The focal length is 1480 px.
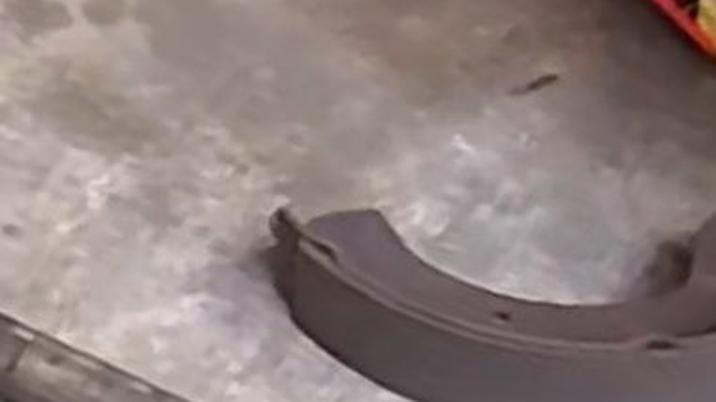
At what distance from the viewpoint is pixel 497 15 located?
65.6 cm

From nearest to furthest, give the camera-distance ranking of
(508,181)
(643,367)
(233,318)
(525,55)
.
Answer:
(643,367) < (233,318) < (508,181) < (525,55)

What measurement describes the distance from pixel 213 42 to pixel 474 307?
8.05 inches

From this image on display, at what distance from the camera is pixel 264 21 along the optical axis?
0.65 meters

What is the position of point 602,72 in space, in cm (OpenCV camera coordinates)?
(10.2, -5.4, 62.8)

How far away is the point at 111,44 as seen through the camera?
63.0 centimetres

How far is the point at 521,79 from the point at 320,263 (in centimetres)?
17.4

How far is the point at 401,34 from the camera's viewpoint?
64.3cm

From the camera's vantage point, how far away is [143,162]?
57.7 cm

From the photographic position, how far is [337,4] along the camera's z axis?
659mm

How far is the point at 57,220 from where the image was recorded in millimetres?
552

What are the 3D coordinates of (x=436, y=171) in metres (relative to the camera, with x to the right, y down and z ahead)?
(0.030, -0.011, 0.576)

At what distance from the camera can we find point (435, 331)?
472mm

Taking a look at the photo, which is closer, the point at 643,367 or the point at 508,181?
the point at 643,367

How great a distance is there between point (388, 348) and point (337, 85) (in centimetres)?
16.3

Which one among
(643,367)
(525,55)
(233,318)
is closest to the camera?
(643,367)

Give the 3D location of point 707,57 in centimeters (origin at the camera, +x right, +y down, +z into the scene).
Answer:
(14.3, -5.9, 61.8)

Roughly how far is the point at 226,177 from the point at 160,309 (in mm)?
74

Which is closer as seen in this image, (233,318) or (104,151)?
(233,318)

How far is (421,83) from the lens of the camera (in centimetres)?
61.8

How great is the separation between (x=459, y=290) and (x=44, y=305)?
14.6cm

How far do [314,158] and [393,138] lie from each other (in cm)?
3.4
